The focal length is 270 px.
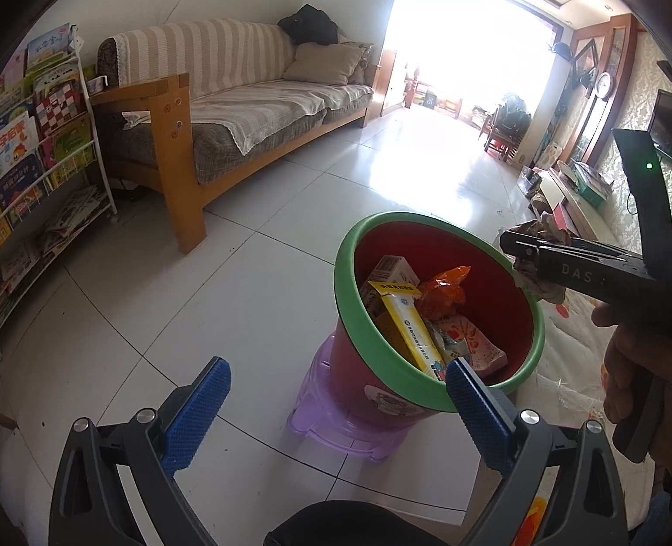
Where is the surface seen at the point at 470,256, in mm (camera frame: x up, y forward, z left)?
(25, 338, -186)

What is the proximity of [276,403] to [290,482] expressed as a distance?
0.198 meters

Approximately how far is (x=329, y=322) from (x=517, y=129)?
3.171m

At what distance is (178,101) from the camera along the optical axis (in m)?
0.503

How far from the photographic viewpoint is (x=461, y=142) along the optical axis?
2.557 metres

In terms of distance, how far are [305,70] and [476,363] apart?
1.992m

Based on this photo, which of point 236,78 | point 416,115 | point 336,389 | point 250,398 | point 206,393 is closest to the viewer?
point 206,393

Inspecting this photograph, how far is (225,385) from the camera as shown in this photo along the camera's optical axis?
10.0 cm

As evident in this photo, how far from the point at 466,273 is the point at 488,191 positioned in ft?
6.075

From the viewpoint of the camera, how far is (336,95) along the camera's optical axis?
52.11 inches

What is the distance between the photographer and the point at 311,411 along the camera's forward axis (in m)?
0.452

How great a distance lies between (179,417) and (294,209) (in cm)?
107.8

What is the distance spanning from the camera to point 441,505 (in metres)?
0.432

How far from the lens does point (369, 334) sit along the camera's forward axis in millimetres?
202

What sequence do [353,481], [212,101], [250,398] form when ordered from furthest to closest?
[212,101] > [250,398] > [353,481]

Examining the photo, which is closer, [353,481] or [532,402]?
[532,402]

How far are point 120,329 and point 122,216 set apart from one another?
621 millimetres

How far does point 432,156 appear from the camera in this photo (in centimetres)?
191.3

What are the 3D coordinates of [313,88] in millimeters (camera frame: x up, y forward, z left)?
(1114, 1326, 135)

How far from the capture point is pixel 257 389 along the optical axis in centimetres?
58.8

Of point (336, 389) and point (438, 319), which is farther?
point (336, 389)

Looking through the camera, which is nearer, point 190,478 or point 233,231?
point 190,478

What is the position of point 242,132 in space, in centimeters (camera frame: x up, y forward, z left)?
(46.8, 76.3, 31.1)
